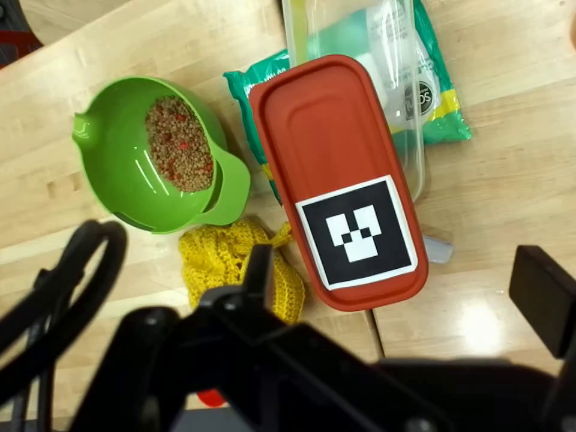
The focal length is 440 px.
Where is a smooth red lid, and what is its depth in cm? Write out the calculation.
Pixel: (330, 132)
Edge pixels: (300, 65), (383, 304)
Span in pixels = sqrt((383 - 300)^2 + (304 - 65)^2) = 253 px
Actual span ≈ 23.5 cm
Depth = focal length * actual span / span in pixels = 440 * 23.5 / 253 = 40.9 cm
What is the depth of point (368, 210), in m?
0.41
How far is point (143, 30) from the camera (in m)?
0.57
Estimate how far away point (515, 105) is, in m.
0.46
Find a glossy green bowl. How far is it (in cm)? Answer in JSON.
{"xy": [120, 162], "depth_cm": 58.5}
